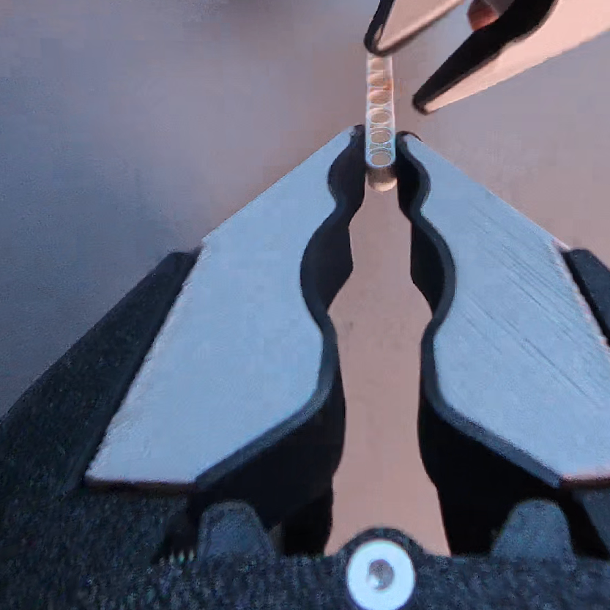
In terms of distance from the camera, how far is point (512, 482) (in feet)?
0.226

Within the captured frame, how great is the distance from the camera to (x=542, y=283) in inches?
3.40

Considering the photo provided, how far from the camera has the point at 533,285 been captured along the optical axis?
0.086 metres

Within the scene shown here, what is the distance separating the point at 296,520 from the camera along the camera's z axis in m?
0.172

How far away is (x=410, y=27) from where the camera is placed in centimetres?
13.7

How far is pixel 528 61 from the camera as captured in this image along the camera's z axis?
0.151m

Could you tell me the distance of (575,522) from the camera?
0.206 ft

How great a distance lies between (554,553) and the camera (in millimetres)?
59

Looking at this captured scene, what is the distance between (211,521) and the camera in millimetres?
66
